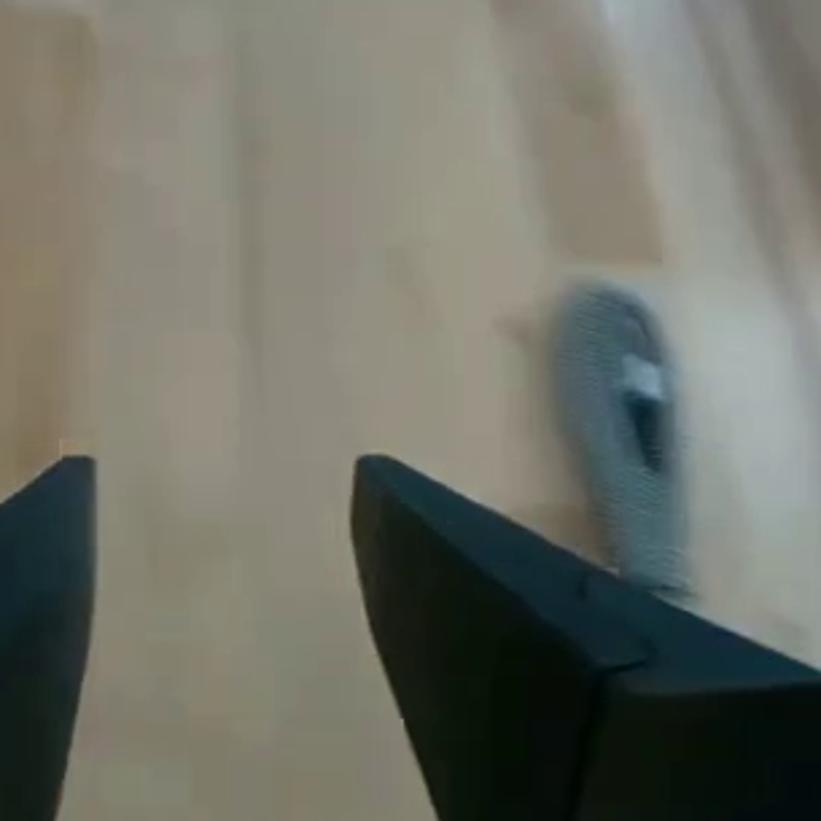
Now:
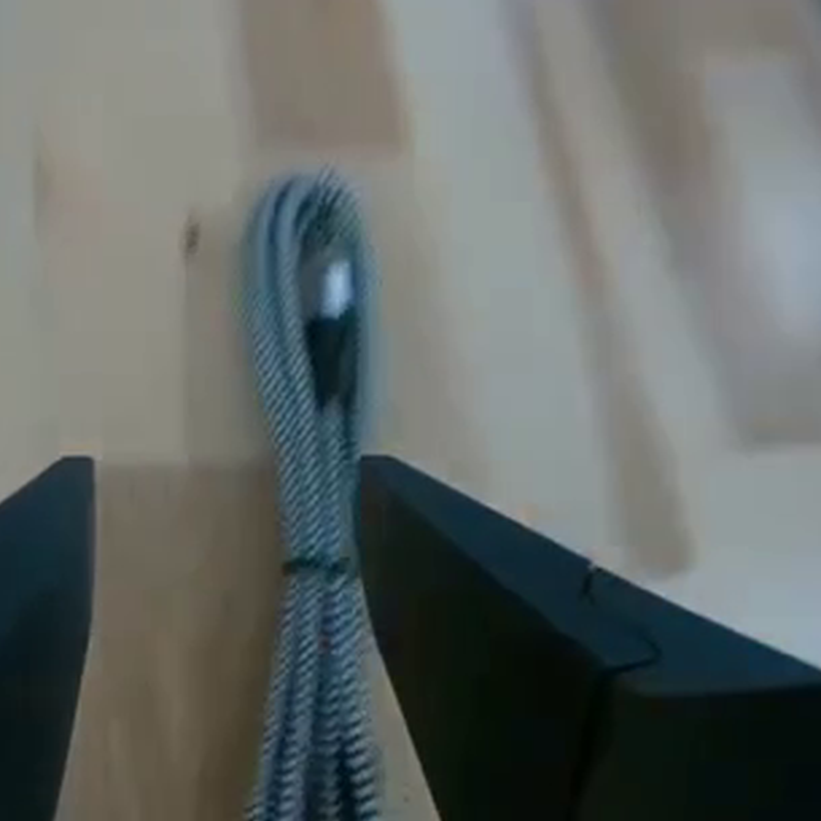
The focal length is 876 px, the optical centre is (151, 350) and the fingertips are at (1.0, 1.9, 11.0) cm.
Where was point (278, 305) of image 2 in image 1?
[604, 385]
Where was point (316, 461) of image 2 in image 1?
[648, 511]
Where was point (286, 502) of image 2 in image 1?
[617, 545]
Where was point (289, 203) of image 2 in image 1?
[600, 307]
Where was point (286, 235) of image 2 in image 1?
[607, 329]
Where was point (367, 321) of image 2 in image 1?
[676, 403]
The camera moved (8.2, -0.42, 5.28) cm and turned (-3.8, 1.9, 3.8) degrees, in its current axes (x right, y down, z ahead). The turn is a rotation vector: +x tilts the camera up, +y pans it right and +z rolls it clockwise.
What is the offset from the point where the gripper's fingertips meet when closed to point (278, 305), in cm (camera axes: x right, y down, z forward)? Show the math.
Same point in image 1: (604, 385)
Lens distortion: small
With the camera's turn undone = (604, 385) rotated by (3.8, -1.9, -3.8) degrees = (567, 298)
Shift in x = 567 - 278 = 289 px
Pixels from centre = 567 - 151 = 416 px
Depth = (focal length * move right - pixels from centre * move ahead) / shift = (876 * 8.2 - 416 * 5.28) / 289 = (7183.2 - 2196.48) / 289 = 4986.72 / 289 = 17.3 cm
Right of the camera = (x - centre x) * depth / focal length = (278 - 151) * 17.3 / 876 = 2.5 cm
Down from the camera = (y - centre y) * depth / focal length = (305 - 350) * 17.3 / 876 = -0.9 cm
Offset = (right, down, depth) - fingertips = (2.5, -0.9, 17.3) - (1.0, 1.9, 11.0) = (1.5, -2.8, 6.3) cm
Would the fingertips close on that exact spot? no
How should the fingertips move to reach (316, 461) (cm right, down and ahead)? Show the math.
Same point in image 1: (648, 511)
Lens distortion: small
With the camera's turn undone = (648, 511) rotated by (3.8, -1.9, -3.8) degrees = (614, 418)
Shift in x = 614 - 316 = 298 px
Pixels from centre = 614 - 151 = 463 px
Depth = (focal length * move right - pixels from centre * move ahead) / shift = (876 * 8.2 - 463 * 5.28) / 298 = (7183.2 - 2444.64) / 298 = 4738.56 / 298 = 15.9 cm
Right of the camera = (x - centre x) * depth / focal length = (316 - 151) * 15.9 / 876 = 3.0 cm
Down from the camera = (y - centre y) * depth / focal length = (461 - 350) * 15.9 / 876 = 2.0 cm
Offset = (right, down, depth) - fingertips = (3.0, 2.0, 15.9) - (1.0, 1.9, 11.0) = (2.0, 0.1, 4.9) cm
Would the fingertips close on that exact spot? no
